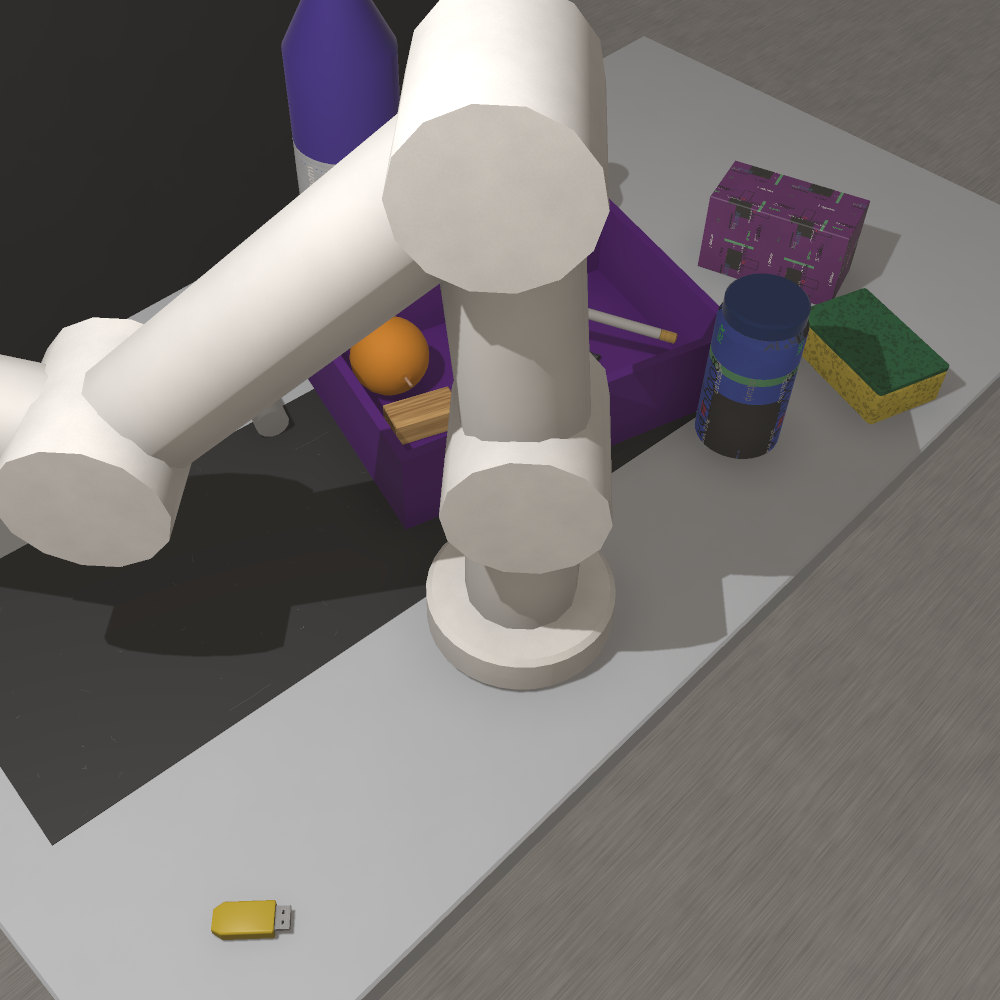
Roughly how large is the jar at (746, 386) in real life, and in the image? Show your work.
Physical size ≈ 14.6 cm
Opposite edges: (729, 456), (774, 275)
Size in the image = √((774 - 729)² + (456 - 275)²) = 187 px
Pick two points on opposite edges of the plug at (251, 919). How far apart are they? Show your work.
Physical size ≈ 4.5 cm
Opposite edges: (212, 921), (290, 918)
Size in the image = √((290 - 212)² + (921 - 918)²) = 78 px
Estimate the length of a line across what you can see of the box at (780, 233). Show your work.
Physical size ≈ 13.3 cm
Opposite edges: (707, 212), (853, 255)
Size in the image = √((853 - 707)² + (255 - 212)²) = 152 px
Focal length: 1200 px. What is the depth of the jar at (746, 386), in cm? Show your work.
Distance from the camera = focal length × physical size / size in the image = 1200 × 14.6 / 187 = 93.7 cm
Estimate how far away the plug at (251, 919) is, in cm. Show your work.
Distance from the camera = focal length × physical size / size in the image = 1200 × 4.5 / 78 = 69.2 cm
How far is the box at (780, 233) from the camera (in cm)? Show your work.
Distance from the camera = focal length × physical size / size in the image = 1200 × 13.3 / 152 = 105.0 cm
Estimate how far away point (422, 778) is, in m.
0.770
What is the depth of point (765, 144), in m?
1.253
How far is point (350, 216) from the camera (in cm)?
56.4
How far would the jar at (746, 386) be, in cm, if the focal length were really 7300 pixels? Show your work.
Distance from the camera = focal length × physical size / size in the image = 7300 × 14.6 / 187 = 569.9 cm
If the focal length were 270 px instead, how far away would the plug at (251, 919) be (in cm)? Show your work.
Distance from the camera = focal length × physical size / size in the image = 270 × 4.5 / 78 = 15.6 cm
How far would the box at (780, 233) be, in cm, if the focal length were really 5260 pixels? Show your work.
Distance from the camera = focal length × physical size / size in the image = 5260 × 13.3 / 152 = 460.2 cm
